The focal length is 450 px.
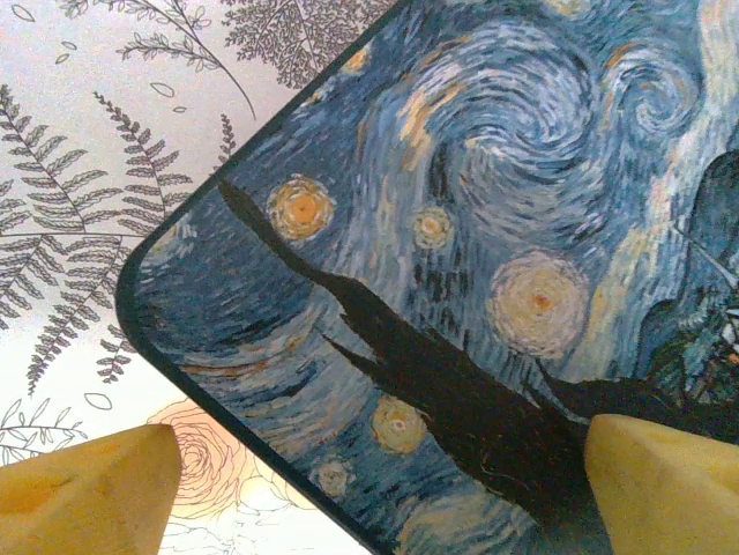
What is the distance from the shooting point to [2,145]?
0.490 ft

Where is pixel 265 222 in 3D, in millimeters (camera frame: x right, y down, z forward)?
(-21, -11, 88)

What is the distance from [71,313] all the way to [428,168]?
0.422 ft

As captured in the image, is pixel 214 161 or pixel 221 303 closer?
pixel 221 303

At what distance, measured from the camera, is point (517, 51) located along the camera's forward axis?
10.3cm

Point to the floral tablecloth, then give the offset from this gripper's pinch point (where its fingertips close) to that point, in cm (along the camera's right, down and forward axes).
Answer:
[105, 174], offset (-9.5, -7.0, 6.1)

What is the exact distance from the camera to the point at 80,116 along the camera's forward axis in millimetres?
155

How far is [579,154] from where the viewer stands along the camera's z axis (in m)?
0.10

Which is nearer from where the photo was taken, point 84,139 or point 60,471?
point 60,471

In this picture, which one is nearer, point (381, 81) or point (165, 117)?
point (381, 81)

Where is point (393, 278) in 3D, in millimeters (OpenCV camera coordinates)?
(4, 0, 91)

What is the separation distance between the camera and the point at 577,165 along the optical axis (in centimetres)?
10.3

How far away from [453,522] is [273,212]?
0.07 metres

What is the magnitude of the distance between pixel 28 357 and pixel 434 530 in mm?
138

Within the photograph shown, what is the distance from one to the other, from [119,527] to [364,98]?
91mm

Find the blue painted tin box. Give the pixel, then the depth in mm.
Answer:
[462, 230], 95 mm

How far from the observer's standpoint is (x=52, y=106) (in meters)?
0.15

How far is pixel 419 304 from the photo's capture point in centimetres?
9.2

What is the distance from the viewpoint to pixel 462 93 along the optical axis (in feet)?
0.32
